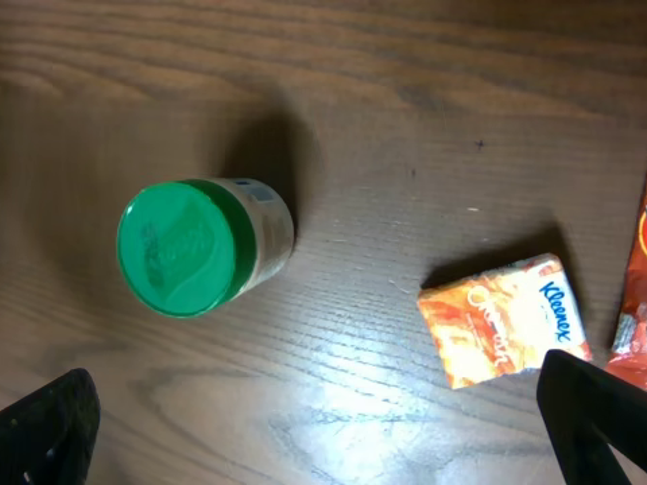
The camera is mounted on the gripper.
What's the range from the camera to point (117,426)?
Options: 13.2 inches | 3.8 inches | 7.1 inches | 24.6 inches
13.2 inches
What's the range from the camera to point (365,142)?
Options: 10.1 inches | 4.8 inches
10.1 inches
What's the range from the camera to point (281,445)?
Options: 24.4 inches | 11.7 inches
11.7 inches
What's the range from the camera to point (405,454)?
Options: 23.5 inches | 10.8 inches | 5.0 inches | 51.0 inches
10.8 inches
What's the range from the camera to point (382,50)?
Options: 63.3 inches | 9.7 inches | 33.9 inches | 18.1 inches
9.7 inches
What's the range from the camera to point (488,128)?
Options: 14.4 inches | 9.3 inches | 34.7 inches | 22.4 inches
9.3 inches
